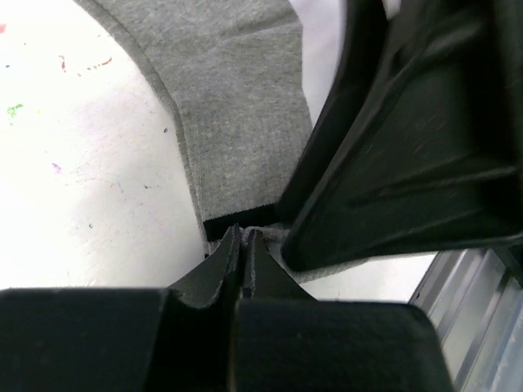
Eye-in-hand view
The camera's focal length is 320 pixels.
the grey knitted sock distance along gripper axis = 93 mm
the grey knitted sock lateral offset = 18 mm left
